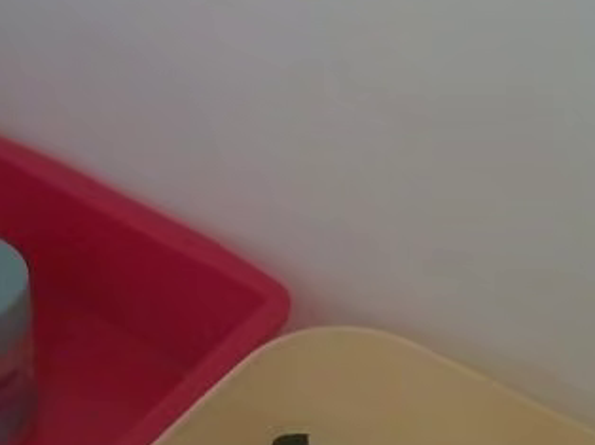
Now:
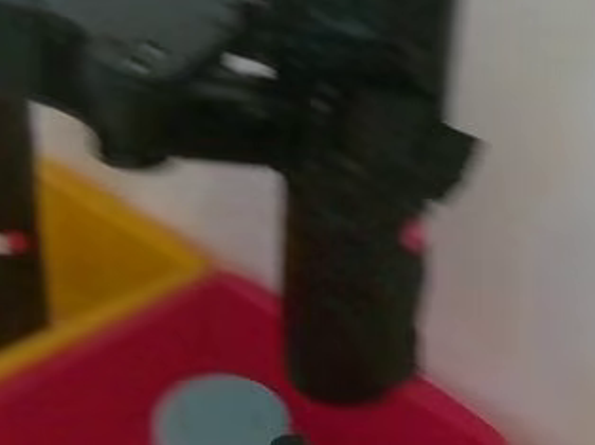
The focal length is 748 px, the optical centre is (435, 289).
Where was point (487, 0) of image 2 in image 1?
out of view
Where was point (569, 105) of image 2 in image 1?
out of view
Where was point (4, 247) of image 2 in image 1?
out of view
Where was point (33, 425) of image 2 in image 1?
out of view
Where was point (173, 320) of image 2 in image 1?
out of view
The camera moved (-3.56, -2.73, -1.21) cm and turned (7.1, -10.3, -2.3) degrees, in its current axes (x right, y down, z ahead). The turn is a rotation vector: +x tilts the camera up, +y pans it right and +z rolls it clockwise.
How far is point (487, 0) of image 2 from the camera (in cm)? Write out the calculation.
Match in image 1: out of view, so can't triangulate
Depth ~ 28.1 cm
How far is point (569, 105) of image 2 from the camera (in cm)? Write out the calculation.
Match in image 1: out of view, so can't triangulate
Depth ~ 27.8 cm
